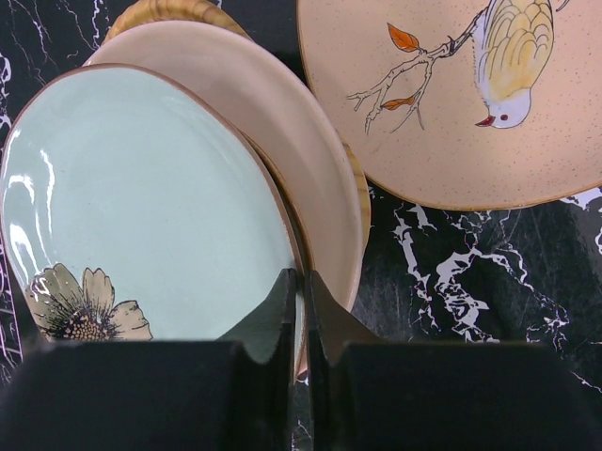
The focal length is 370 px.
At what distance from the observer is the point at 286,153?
0.565 feet

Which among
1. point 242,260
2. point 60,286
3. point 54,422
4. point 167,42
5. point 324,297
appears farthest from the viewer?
point 60,286

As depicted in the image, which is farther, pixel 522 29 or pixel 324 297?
pixel 522 29

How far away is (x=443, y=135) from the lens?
20.7cm

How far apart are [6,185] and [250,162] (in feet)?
0.52

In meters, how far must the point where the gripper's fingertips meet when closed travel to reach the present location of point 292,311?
0.05

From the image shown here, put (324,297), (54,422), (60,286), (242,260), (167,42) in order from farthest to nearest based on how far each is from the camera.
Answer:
1. (60,286)
2. (167,42)
3. (242,260)
4. (324,297)
5. (54,422)

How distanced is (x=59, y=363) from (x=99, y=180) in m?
0.19

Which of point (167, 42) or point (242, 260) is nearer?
point (242, 260)

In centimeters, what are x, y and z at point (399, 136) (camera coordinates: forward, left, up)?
(21.3, -5.5, 5.4)

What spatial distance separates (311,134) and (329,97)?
5.7 centimetres

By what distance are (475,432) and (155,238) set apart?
0.604 feet

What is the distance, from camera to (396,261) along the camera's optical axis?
0.26 m

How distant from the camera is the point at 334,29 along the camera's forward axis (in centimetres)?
20.8

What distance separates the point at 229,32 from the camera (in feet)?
0.58

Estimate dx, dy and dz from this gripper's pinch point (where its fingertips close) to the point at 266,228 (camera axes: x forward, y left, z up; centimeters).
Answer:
(0.8, 1.4, 2.0)

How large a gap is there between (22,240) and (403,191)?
223 millimetres

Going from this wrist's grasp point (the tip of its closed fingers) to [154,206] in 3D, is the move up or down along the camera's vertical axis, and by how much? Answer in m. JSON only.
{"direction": "up", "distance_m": 0.031}

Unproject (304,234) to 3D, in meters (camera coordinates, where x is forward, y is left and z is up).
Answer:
(0.160, 0.000, -0.002)

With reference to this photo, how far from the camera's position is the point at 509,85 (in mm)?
194

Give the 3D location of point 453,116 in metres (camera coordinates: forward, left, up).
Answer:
(0.205, -0.083, 0.063)

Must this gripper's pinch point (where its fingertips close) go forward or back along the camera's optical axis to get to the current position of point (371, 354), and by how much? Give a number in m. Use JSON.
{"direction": "back", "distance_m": 0.116}

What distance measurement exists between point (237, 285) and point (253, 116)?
8.0 centimetres

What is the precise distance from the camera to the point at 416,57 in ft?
0.67

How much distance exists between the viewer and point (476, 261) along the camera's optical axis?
0.24 meters

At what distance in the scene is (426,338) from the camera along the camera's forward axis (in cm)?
25.9

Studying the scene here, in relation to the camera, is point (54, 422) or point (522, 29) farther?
point (522, 29)
